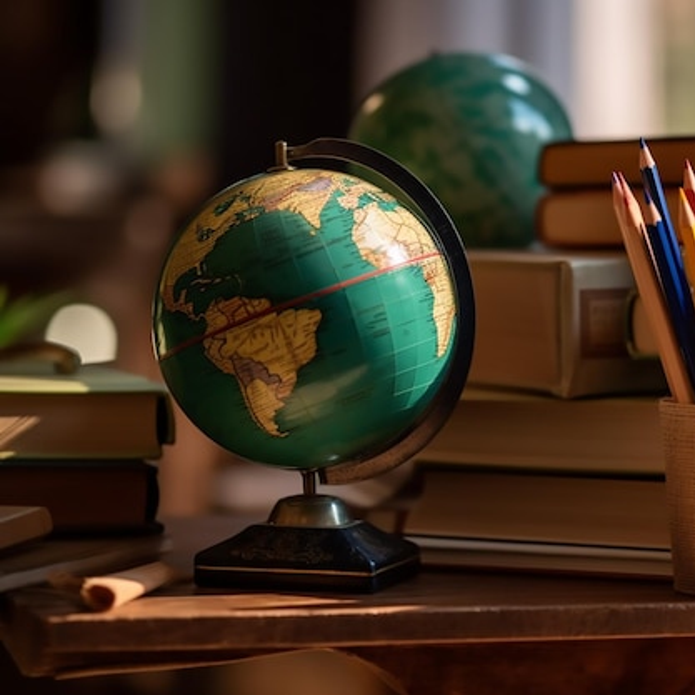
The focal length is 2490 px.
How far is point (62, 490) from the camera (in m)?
1.190
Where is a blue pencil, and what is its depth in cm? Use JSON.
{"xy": [680, 307], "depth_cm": 106.9}
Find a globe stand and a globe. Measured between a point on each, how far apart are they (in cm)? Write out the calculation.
Globe stand: pixel (309, 550), depth ≈ 109.2 cm
Globe: pixel (317, 317), depth ≈ 106.4 cm
Difference across the image ≈ 10.2 cm
Depth difference = 109.2 − 106.4 = 2.8 cm
Total distance = √(difference across the image² + depth difference²) = √(10.2² + 2.8²) = 10.6 cm
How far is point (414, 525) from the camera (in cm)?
119.6
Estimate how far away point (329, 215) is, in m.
1.080
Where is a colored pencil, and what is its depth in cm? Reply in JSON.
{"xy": [650, 289], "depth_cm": 107.1}
